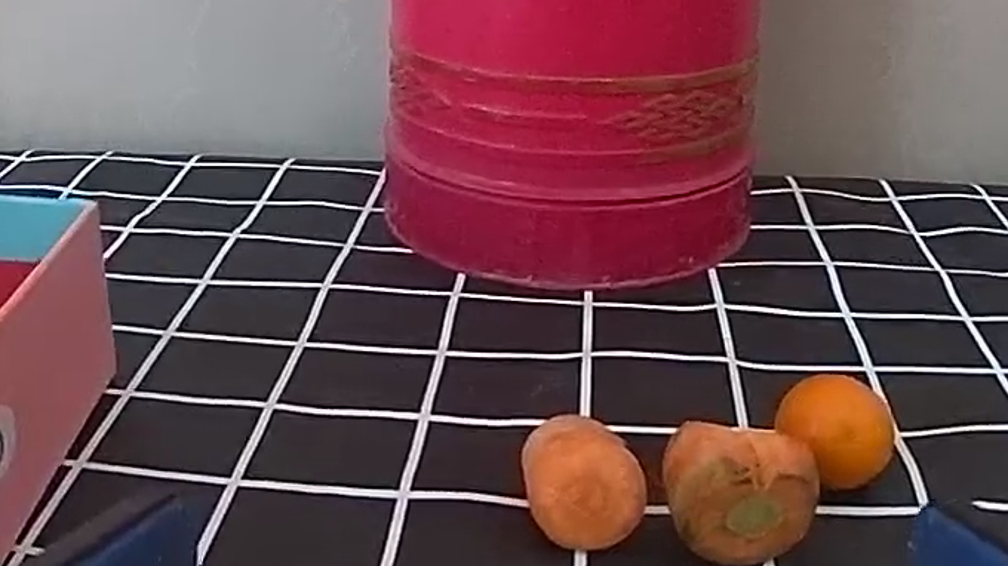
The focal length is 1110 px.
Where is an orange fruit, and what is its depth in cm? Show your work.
Pixel: (850, 430)
Endpoints: (801, 381), (880, 473)
Apparent size = √((880 − 801)² + (473 − 381)²) = 121 px
Actual size ≈ 3.3 cm
Depth = focal length × actual size / apparent size = 1110 × 3.3 / 121 = 30.3 cm
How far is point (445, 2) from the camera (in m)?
0.380
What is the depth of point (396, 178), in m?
0.428
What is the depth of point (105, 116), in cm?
53.1
